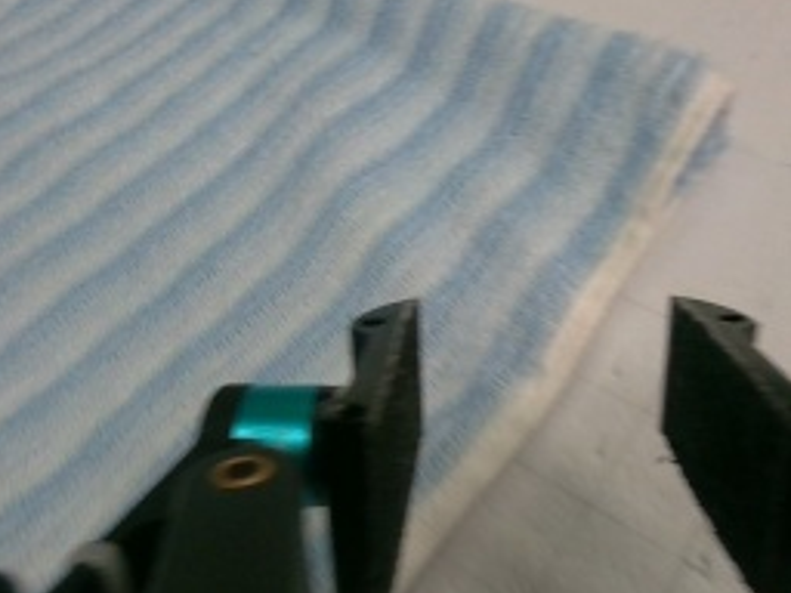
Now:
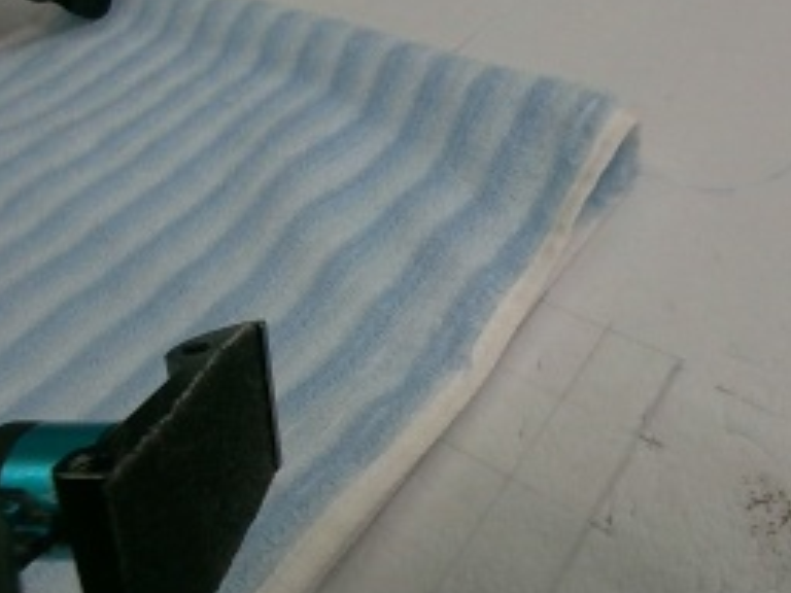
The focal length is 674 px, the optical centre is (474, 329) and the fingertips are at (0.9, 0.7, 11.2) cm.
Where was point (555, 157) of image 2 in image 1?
[636, 128]
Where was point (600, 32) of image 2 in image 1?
out of view
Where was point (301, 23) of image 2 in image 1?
out of view
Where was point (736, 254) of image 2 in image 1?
out of view
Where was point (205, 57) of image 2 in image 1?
out of view
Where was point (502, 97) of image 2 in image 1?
[571, 54]
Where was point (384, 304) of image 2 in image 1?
[442, 297]
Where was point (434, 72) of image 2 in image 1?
[491, 22]
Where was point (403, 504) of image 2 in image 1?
[472, 534]
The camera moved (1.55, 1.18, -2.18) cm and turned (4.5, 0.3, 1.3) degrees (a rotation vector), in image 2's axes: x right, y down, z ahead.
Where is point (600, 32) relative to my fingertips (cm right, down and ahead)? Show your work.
Same point in image 1: out of view, so can't triangulate
Estimated depth ≈ 26.0 cm
Right of the camera = (x − centre x) × depth / focal length = (600 − 474) × 26.0 / 674 = 4.9 cm
Down from the camera = (y − centre y) × depth / focal length = (32 − 329) × 26.0 / 674 = -11.5 cm
Offset = (right, down, depth) − fingertips = (4.9, -11.5, 26.0) − (0.9, 0.7, 11.2) = (4.0, -12.2, 14.8) cm
Would closing now pinch that exact spot? no
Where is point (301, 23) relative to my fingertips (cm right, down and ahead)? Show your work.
Same point in image 1: out of view, so can't triangulate
Estimated depth ≈ 26.6 cm
Right of the camera = (x − centre x) × depth / focal length = (301 − 474) × 26.6 / 674 = -6.8 cm
Down from the camera = (y − centre y) × depth / focal length = (23 − 329) × 26.6 / 674 = -12.1 cm
Offset = (right, down, depth) − fingertips = (-6.8, -12.1, 26.6) − (0.9, 0.7, 11.2) = (-7.7, -12.8, 15.4) cm
Would closing now pinch that exact spot? no
